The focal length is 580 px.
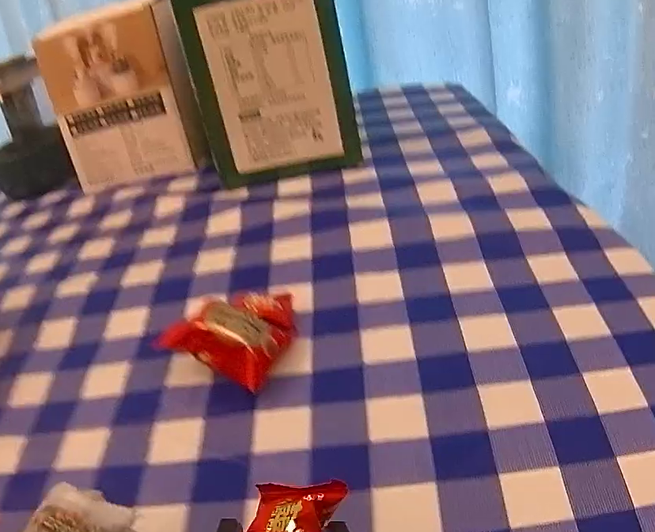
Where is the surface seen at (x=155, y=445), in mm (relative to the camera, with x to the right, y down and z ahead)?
(-88, 90, 284)

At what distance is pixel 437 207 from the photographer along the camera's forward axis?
435 millimetres

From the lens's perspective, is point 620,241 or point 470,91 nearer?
point 620,241

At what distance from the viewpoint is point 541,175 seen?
1.491 ft

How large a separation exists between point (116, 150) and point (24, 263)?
0.16m

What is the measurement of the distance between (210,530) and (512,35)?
0.73 metres

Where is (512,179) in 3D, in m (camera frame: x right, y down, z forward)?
(0.146, -0.073, 0.455)

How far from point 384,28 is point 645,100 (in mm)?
357

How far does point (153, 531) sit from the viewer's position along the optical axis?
238mm

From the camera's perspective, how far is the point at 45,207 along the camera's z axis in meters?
0.60

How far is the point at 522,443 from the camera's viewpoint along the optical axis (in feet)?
0.82

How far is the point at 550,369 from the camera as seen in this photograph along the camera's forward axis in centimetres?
28.8

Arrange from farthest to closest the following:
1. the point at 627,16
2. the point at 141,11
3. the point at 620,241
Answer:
the point at 627,16
the point at 141,11
the point at 620,241

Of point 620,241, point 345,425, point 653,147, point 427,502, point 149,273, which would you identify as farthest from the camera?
point 653,147

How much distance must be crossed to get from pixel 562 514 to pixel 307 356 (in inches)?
6.37

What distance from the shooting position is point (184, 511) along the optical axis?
0.25m

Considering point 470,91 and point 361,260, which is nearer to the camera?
point 361,260

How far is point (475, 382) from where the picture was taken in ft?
0.95

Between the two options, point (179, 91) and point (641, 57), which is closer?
point (179, 91)

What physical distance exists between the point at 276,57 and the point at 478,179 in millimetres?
189

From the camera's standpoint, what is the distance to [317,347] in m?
0.33

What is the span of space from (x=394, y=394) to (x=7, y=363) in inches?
10.55

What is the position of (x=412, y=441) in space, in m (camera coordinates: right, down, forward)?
(0.040, 0.079, 0.262)
